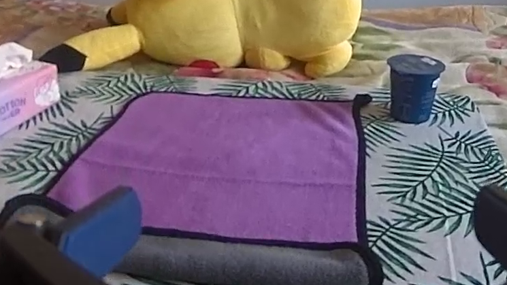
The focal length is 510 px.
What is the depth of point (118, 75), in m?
0.679
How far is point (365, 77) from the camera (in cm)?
73.9
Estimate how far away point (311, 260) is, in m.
0.324
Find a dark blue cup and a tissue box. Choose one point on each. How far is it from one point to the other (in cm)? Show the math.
Dark blue cup: pixel (414, 75), depth ≈ 54.1 cm
Tissue box: pixel (13, 100), depth ≈ 50.1 cm
Offset in the image plane ≈ 45.0 cm
Depth offset = 54.1 − 50.1 = 4.0 cm
Total distance = √(offset in the image plane² + depth offset²) = √(45.0² + 4.0²) = 45.2 cm
